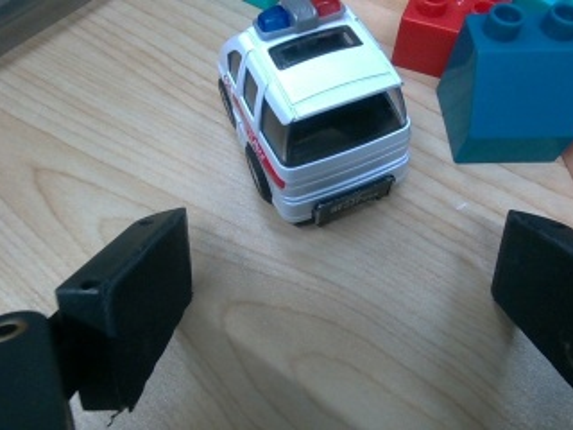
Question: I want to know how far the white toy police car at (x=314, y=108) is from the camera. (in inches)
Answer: Approx. 3.2 inches.

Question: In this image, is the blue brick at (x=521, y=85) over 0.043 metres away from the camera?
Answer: Yes.

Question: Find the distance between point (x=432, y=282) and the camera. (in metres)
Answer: Approx. 0.101 metres.

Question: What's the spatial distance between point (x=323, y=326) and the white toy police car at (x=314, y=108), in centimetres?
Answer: Approx. 5.3 centimetres.

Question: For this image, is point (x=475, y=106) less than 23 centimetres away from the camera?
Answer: Yes.

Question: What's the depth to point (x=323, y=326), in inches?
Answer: Approx. 3.8 inches.

